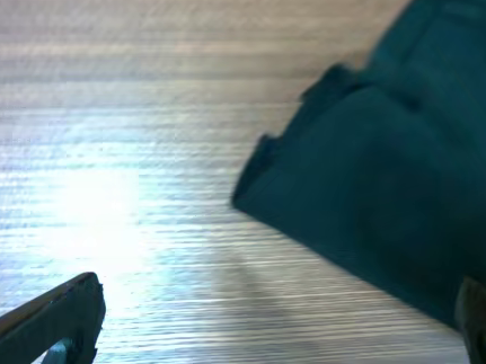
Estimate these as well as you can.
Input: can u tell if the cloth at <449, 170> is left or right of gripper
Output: right
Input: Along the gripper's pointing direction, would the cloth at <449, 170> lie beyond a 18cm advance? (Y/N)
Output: N
